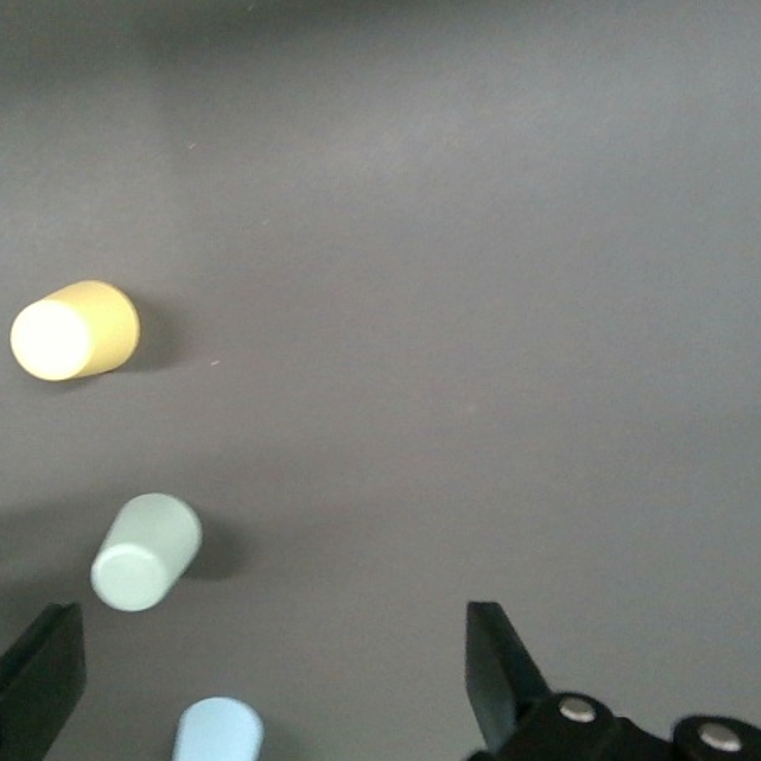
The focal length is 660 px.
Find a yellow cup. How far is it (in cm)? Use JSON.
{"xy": [75, 331], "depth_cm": 45.4}
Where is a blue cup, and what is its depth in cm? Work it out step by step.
Position in the image: (218, 748)
Edge pixels: (174, 744), (259, 756)
Apparent size = sqrt((259 - 174)^2 + (756 - 744)^2) = 86 px
True size: about 7.7 cm
Depth = focal length * true size / apparent size = 660 * 7.7 / 86 = 59.1 cm
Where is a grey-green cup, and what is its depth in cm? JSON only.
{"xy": [144, 552], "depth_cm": 49.2}
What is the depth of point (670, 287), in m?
0.520
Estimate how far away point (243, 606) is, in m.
0.590
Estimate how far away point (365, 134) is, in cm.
50.0
